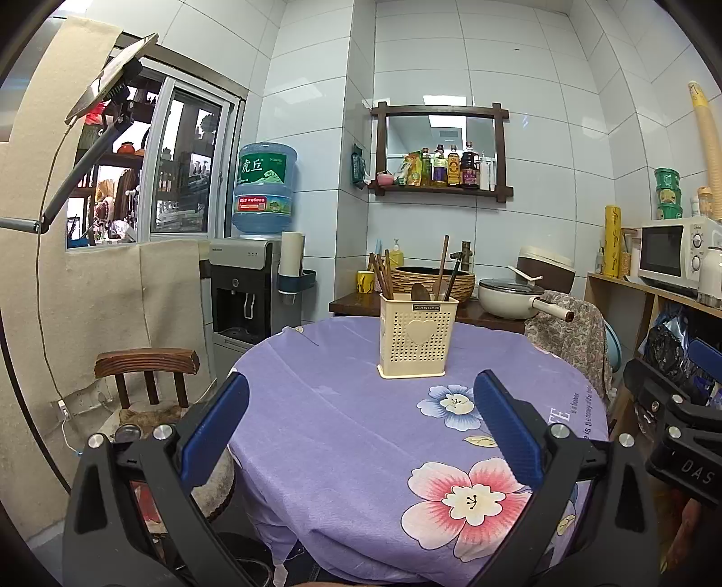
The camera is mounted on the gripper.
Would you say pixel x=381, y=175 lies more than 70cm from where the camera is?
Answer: Yes.
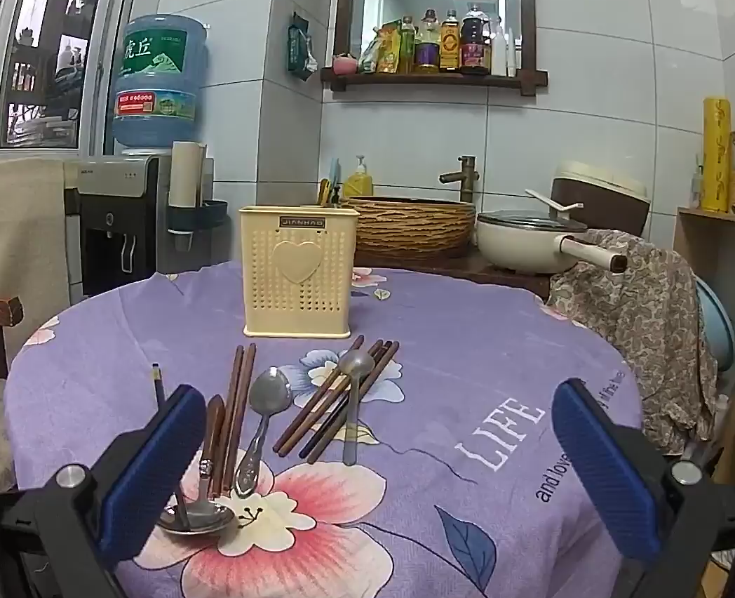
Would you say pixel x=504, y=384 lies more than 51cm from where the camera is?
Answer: No.
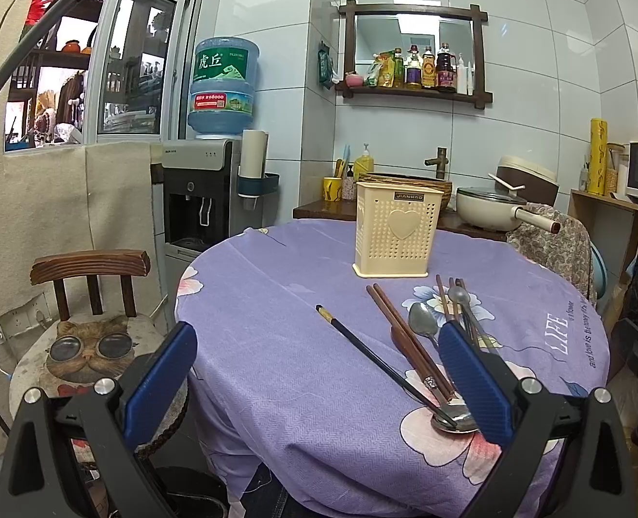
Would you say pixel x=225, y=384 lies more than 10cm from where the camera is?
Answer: Yes.
